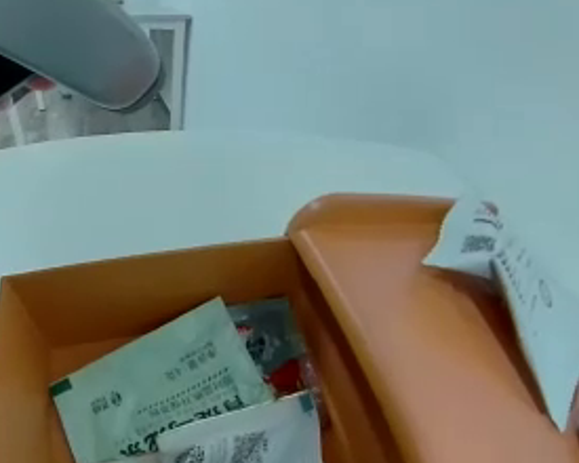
camera to the spot at <411, 461> distance pls
Use centimeters. Looks like 7.5 cm.
Is the green packet at <156, 384> more remote from the camera than the orange lid at <443, 417>? yes
does the open orange box at <123, 285> exceed 20 cm in distance from the camera no
how far away is the spot at <156, 171> from the camera in this shot
Use centimeters. Depth: 26.7 cm.
Report the depth value at the spot at <276, 280>. Use centimeters. Its depth is about 14.7 cm.
What's the 3D distance the spot at <175, 135> to the open orange box at <123, 285>? Use centimeters. About 25.3 cm.
Which of the spot at <24, 419> or the spot at <148, 152> is the shorter distance from the camera? Looks like the spot at <24, 419>.
